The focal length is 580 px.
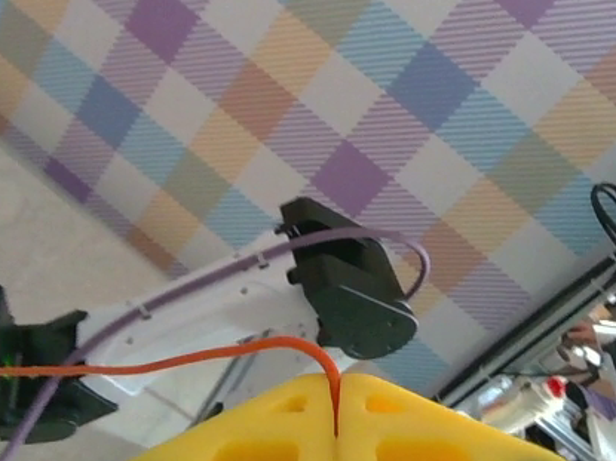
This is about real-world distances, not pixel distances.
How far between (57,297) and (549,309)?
66.6 cm

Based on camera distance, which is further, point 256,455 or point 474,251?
point 474,251

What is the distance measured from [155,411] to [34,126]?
1.673ft

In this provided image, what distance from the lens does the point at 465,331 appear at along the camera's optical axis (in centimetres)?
89.0

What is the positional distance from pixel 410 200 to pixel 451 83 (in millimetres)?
176

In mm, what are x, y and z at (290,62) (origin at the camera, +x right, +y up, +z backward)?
(-24, 231, -788)

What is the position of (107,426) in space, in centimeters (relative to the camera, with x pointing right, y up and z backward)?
(-23.1, -22.5, -69.9)

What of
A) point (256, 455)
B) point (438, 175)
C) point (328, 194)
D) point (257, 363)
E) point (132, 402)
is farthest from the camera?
point (328, 194)

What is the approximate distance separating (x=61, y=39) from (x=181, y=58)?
0.20m

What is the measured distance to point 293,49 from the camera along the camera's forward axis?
30.65 inches

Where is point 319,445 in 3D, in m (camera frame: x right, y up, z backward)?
(0.002, -0.025, -0.071)

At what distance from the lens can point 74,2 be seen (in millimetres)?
840

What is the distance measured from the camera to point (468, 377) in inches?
35.11

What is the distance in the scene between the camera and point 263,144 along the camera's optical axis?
851mm

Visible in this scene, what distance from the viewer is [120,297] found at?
83.5 cm

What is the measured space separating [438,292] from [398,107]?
0.29 meters

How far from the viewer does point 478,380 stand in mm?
878

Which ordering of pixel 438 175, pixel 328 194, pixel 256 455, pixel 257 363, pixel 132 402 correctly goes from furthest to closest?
pixel 328 194
pixel 438 175
pixel 132 402
pixel 257 363
pixel 256 455

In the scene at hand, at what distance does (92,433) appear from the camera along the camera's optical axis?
0.68 meters

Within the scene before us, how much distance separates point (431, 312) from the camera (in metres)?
0.89

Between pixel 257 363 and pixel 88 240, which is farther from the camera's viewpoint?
pixel 88 240

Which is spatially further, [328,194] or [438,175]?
[328,194]

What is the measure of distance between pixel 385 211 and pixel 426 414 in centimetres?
77.3
